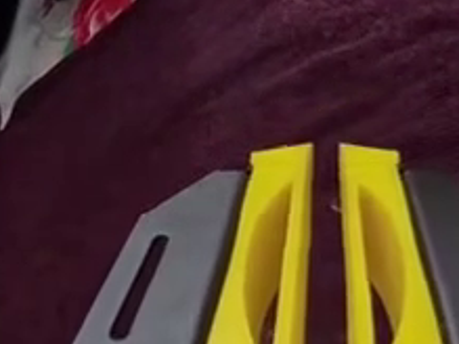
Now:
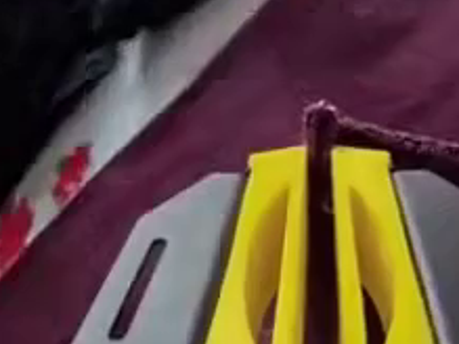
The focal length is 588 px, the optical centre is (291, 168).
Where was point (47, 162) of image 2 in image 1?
out of view
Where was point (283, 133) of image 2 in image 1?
out of view
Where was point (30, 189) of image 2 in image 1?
out of view
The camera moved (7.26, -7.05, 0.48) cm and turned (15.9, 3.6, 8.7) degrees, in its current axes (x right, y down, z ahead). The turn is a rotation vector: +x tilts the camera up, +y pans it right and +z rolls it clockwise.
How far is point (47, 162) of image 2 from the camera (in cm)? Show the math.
Same point in image 1: out of view, so can't triangulate
Depth ≈ 64.5 cm
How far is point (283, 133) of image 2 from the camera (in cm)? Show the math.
Same point in image 1: out of view, so can't triangulate
Depth ≈ 37.2 cm
